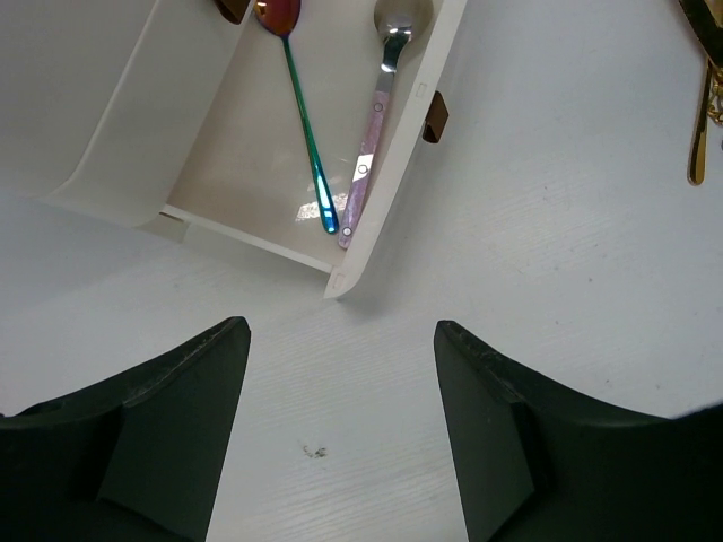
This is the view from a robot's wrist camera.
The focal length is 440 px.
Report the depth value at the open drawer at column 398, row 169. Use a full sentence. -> In this image, the depth of the open drawer at column 398, row 169 is roughly 10 inches.
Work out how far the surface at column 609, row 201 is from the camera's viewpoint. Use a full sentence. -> From the lens, the surface at column 609, row 201 is about 13 inches away.
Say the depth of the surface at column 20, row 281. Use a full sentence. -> The estimated depth of the surface at column 20, row 281 from the camera is 14 inches.
